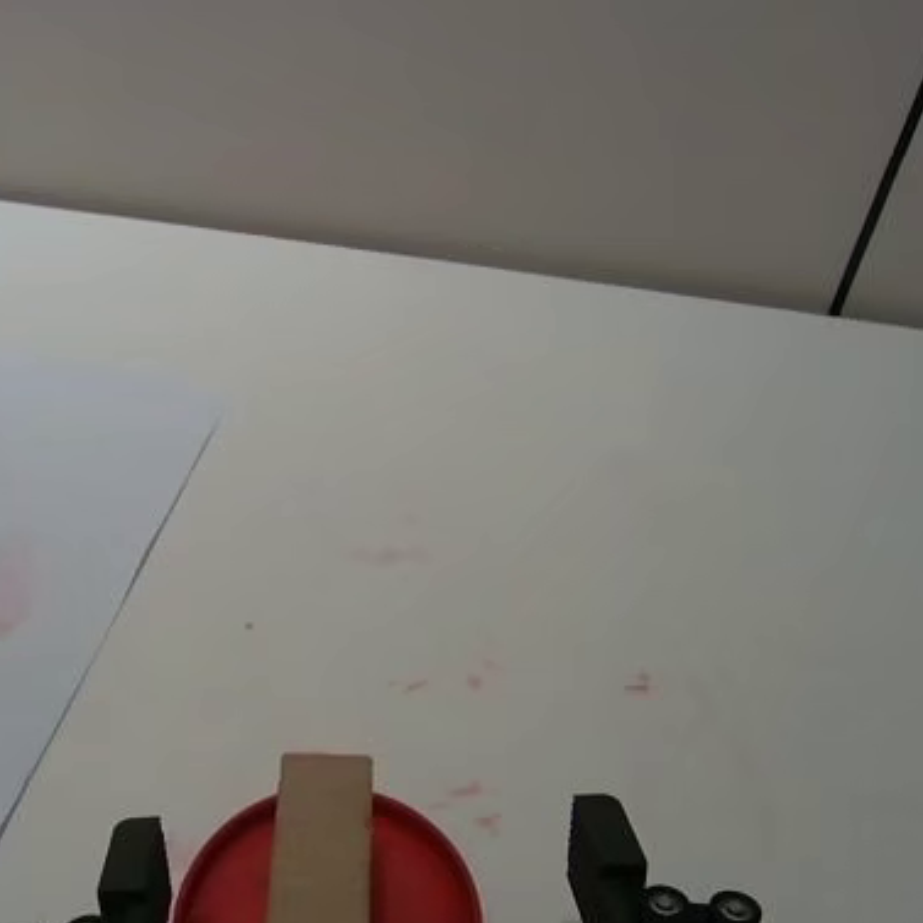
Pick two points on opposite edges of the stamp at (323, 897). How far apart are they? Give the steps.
True size ≈ 2.0 cm
Edges: (268, 896), (371, 898)
Size in the image = √((371 - 268)² + (898 - 896)²) = 103 px
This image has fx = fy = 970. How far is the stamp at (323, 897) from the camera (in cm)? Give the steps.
Distance = focal length × true size / size in the image = 970 × 2.0 / 103 = 18.8 cm
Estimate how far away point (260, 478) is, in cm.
31.7
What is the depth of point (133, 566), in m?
0.290
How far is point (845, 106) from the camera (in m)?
0.349
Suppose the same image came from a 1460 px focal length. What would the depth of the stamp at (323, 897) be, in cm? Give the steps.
Distance = focal length × true size / size in the image = 1460 × 2.0 / 103 = 28.3 cm
